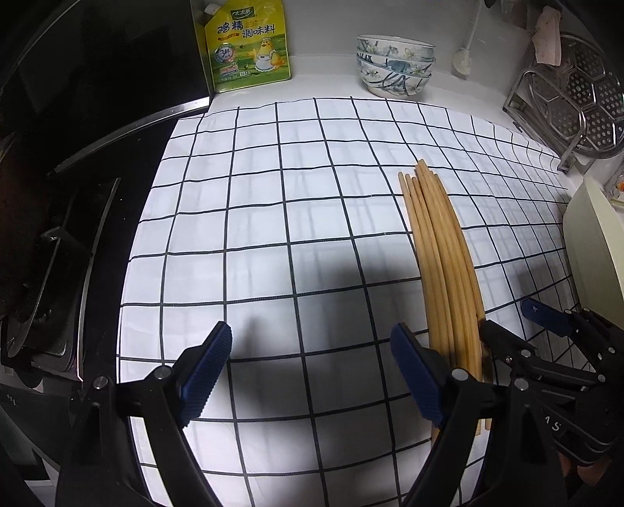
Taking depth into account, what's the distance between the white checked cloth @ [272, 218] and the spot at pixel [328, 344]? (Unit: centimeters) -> 10.1 cm
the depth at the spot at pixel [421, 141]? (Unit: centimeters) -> 23.6 cm
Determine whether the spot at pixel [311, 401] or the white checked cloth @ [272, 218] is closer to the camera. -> the spot at pixel [311, 401]
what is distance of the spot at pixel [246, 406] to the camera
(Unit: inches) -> 4.8 in
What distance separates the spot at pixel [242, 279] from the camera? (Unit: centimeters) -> 15.8 cm
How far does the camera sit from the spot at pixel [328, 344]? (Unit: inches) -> 5.6 in
